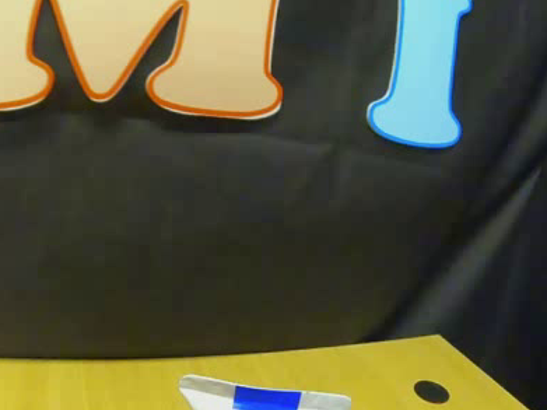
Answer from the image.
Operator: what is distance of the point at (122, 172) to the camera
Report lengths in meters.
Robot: The depth is 0.433 meters.
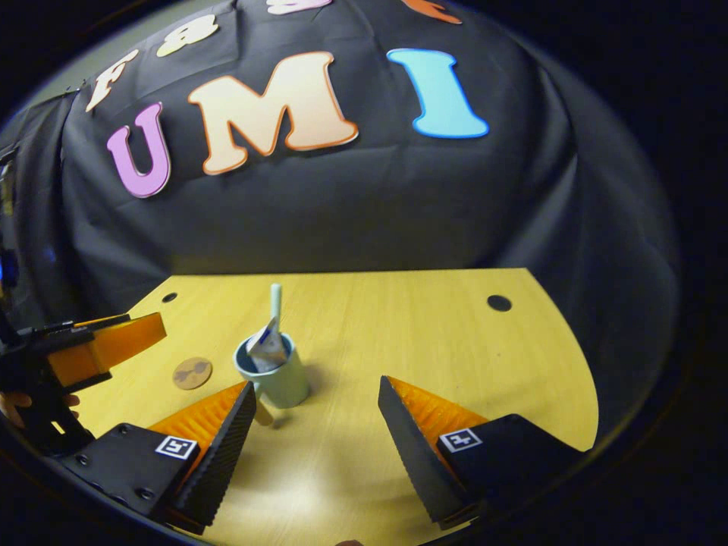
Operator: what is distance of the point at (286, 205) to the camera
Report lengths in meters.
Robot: The depth is 0.510 meters.
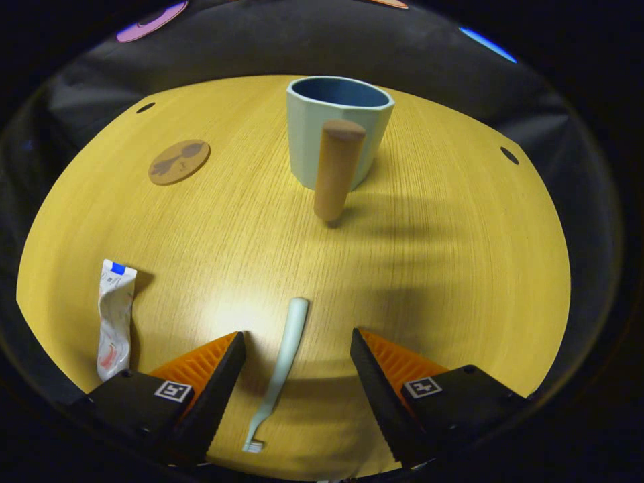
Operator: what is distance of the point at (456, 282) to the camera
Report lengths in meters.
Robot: The depth is 0.170 meters.
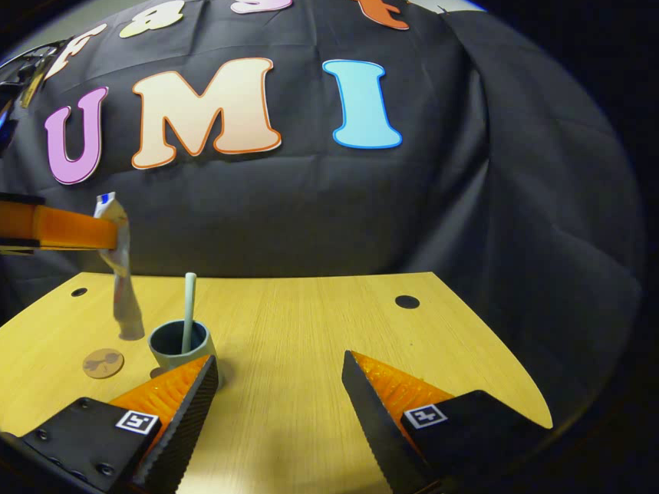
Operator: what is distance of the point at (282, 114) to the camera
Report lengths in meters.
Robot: The depth is 0.467 meters.
